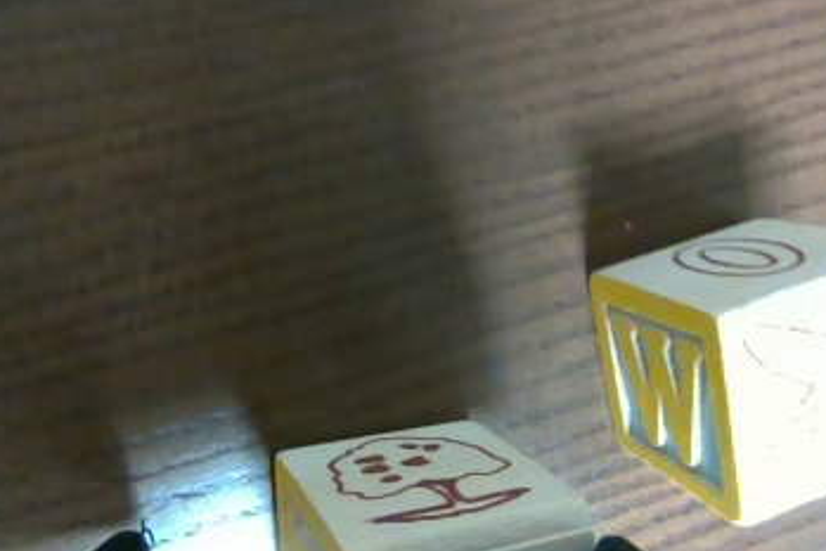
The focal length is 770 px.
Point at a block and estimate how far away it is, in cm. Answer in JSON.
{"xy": [760, 322], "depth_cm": 8.9}
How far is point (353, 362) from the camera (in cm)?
10.8
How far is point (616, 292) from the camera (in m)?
0.109
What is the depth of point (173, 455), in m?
0.104
